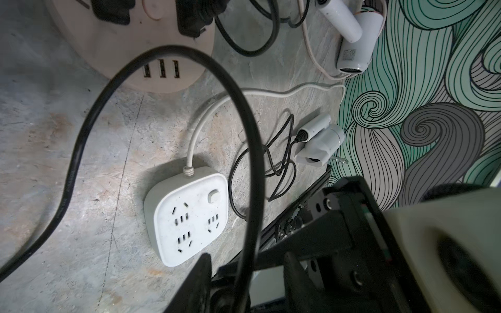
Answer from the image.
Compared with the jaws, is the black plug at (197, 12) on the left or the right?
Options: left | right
left
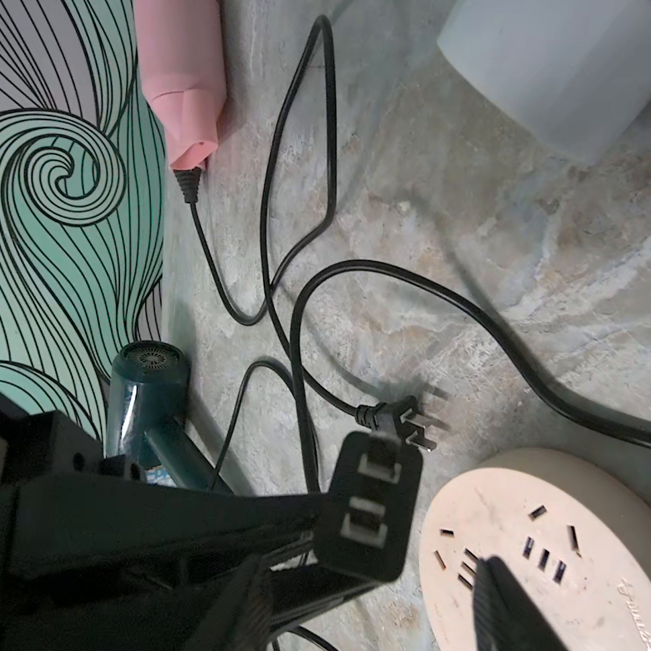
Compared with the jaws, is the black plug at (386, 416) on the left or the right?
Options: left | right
right
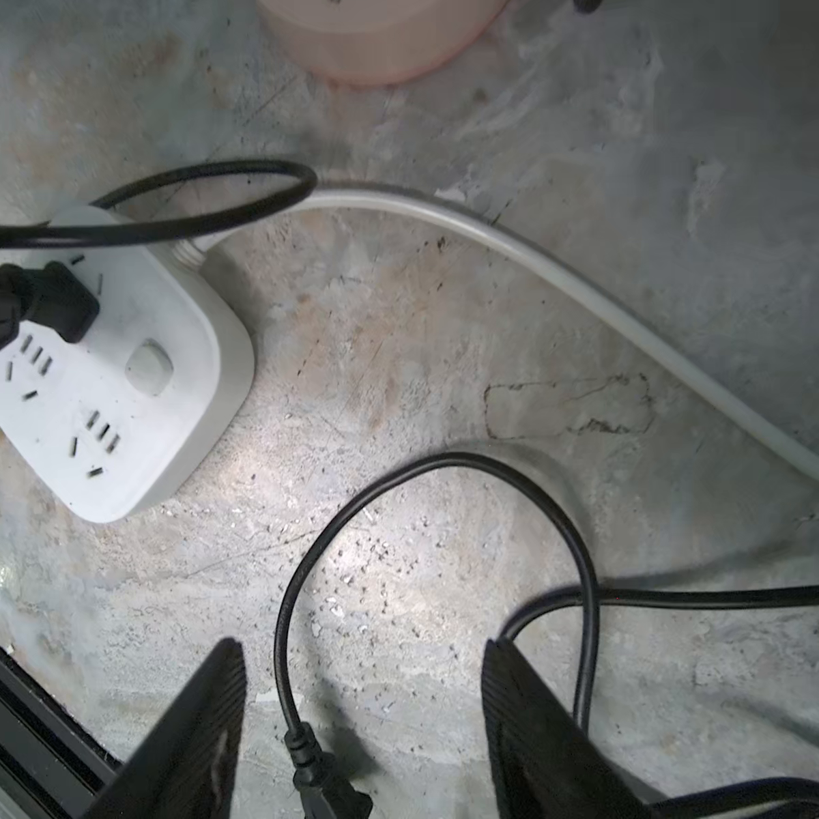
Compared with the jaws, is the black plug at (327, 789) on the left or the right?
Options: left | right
left
